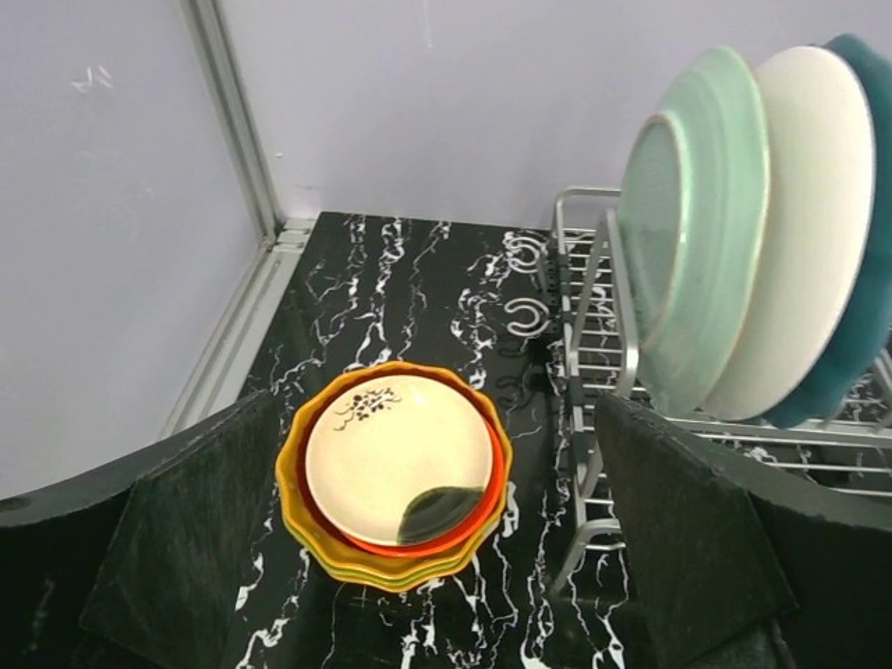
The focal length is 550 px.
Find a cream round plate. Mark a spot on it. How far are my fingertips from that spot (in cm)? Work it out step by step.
Where the fingertips would meet: pixel (440, 410), depth ≈ 14.9 cm
Cream round plate: pixel (397, 449), depth ≈ 46.2 cm
Forward = object depth - fingertip depth = 46.2 - 14.9 = 31.3 cm
Right of the fingertips ≈ -4.1 cm
Down from the fingertips ≈ 7.4 cm
Total distance = sqrt(forward^2 + right^2 + down^2) = sqrt(31.3^2 + (-4.1)^2 + 7.4^2) = 32.4 cm
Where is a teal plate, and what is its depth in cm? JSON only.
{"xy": [859, 337], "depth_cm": 22.8}
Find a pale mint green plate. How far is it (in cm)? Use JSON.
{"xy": [691, 209], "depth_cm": 25.8}
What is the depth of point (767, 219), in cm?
22.3
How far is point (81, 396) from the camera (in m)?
0.466
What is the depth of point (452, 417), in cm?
47.3
